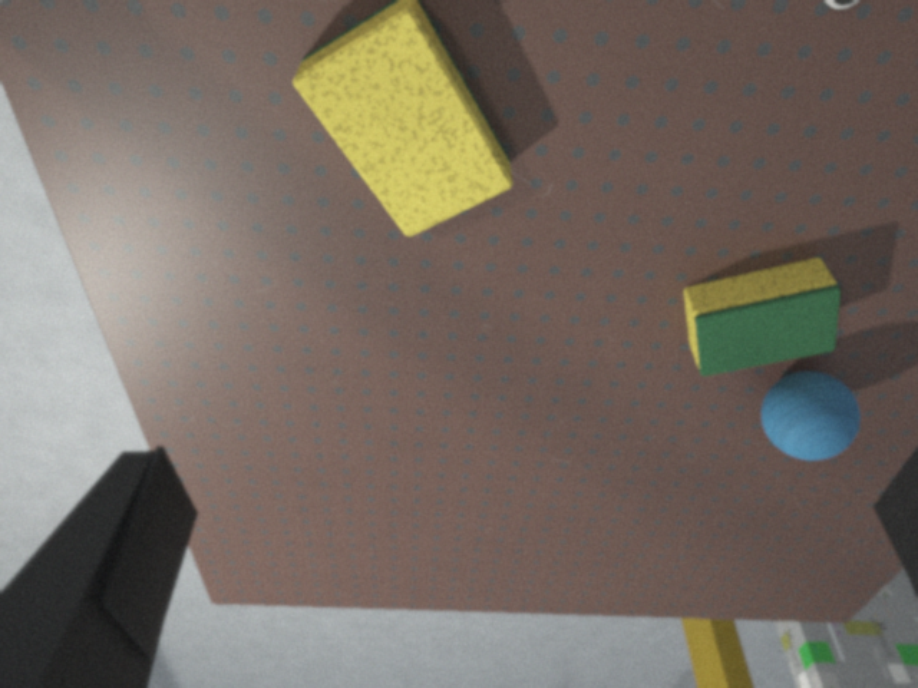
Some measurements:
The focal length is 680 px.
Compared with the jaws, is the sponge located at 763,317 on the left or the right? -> Right.
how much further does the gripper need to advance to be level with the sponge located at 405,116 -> 0.282 metres.
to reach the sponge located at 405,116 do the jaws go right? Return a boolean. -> False
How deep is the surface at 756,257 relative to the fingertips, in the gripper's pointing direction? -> 0.310 metres.
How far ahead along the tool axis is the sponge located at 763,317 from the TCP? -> 0.275 metres.
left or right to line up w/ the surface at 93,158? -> Left.
